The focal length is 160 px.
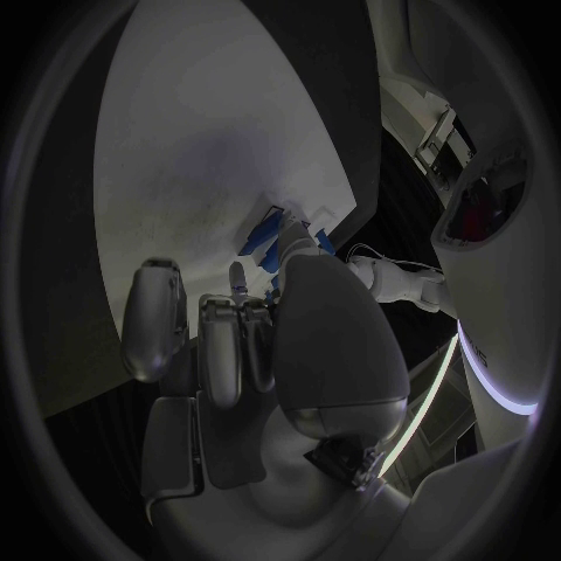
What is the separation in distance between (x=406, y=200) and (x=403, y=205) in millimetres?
39

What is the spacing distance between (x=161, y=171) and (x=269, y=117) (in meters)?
0.067

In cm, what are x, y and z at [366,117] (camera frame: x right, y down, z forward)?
(9.1, -13.1, 11.1)

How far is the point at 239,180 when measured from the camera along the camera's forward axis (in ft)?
0.343

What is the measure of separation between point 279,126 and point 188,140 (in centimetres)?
5.8

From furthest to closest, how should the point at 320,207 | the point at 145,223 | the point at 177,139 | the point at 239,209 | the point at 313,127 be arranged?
the point at 320,207, the point at 239,209, the point at 313,127, the point at 145,223, the point at 177,139

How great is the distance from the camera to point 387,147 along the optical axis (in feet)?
2.960

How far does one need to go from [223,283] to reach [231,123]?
17.0 centimetres

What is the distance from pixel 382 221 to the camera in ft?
3.221

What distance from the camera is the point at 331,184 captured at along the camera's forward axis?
0.180 m

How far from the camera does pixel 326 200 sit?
209mm

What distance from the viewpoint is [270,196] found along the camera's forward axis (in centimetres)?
13.9

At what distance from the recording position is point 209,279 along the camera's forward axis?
184 mm

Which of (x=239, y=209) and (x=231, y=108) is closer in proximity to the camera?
(x=231, y=108)

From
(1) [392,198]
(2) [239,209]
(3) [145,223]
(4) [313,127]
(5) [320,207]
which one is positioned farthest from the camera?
(1) [392,198]

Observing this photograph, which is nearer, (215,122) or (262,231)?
(215,122)

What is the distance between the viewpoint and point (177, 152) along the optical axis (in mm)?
63

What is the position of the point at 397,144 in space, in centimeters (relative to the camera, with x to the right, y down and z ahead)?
(97.1, -86.4, 85.2)

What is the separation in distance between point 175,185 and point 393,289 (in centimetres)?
57.5

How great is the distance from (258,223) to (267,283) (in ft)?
0.636

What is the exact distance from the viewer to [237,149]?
0.276 feet

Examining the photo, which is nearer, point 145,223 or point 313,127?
point 145,223

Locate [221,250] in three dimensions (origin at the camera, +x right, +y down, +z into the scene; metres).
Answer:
(-0.056, -0.024, 0.158)
